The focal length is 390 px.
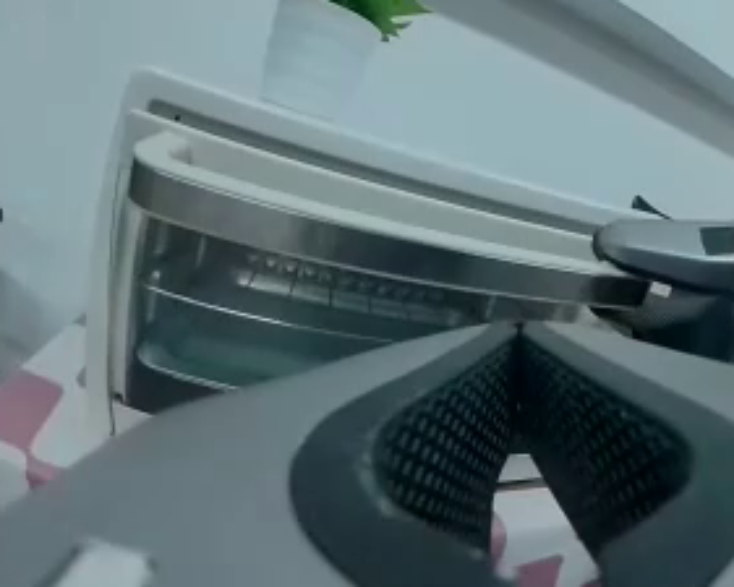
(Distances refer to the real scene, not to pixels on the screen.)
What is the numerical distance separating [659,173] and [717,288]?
972 mm

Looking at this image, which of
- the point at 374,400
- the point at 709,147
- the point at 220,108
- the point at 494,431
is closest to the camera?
the point at 374,400

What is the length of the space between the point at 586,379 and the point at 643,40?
103.4 cm

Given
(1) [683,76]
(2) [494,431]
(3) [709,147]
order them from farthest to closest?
(3) [709,147] → (1) [683,76] → (2) [494,431]

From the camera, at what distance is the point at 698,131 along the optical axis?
0.809 m

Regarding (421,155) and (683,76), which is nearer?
(421,155)

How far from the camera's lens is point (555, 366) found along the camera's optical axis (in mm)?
94

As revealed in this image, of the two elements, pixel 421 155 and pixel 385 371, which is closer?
pixel 385 371

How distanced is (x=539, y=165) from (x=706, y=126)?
24.94 inches

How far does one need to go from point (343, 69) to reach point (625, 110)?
0.846 meters

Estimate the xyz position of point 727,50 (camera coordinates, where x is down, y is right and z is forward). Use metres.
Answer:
(-0.577, 0.922, 0.596)

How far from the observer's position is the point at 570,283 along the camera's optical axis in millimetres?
187

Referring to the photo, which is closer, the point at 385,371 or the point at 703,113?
the point at 385,371

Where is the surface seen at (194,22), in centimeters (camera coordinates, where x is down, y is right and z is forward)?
(-47.2, -36.9, 65.5)

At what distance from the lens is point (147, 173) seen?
0.173 metres

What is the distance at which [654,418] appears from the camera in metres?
0.064

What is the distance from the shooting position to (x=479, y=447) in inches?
4.11

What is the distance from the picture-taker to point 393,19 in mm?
318

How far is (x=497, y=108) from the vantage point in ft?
2.456

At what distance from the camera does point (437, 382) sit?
8.9 cm

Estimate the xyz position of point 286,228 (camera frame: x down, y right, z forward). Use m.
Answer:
(-0.026, -0.034, 0.173)

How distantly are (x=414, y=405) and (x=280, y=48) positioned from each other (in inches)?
13.12

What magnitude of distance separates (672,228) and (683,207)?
1.054 m
